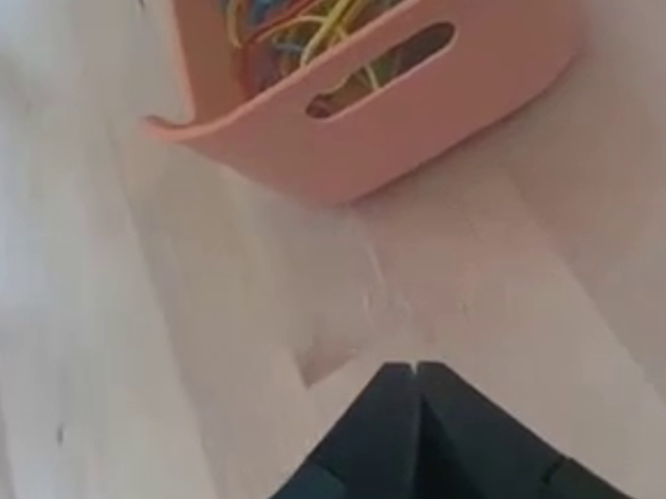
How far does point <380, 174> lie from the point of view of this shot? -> Depth: 25.5 cm.
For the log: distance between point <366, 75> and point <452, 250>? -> Close to 6.5 cm.
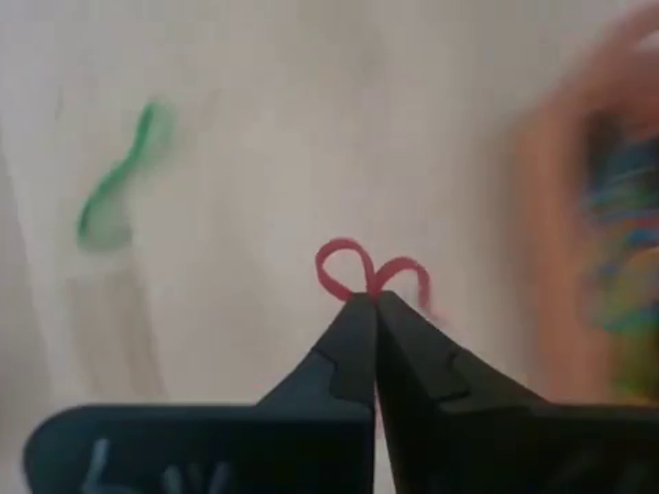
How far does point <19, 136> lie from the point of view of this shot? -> Depth: 19.7 cm.
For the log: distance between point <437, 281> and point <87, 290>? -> Close to 16.7 cm.
